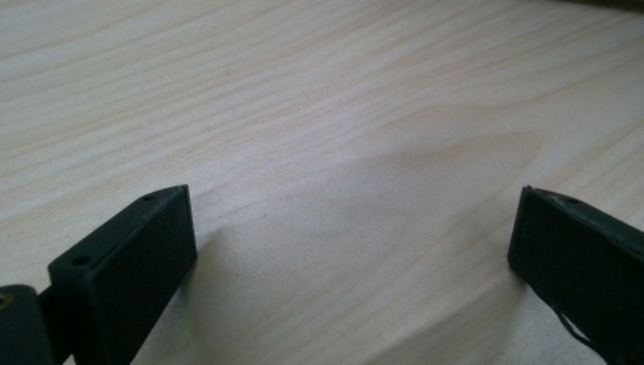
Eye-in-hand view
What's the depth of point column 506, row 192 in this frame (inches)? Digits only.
4.3
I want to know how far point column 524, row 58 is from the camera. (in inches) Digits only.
5.3
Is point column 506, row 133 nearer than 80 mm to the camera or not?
No.
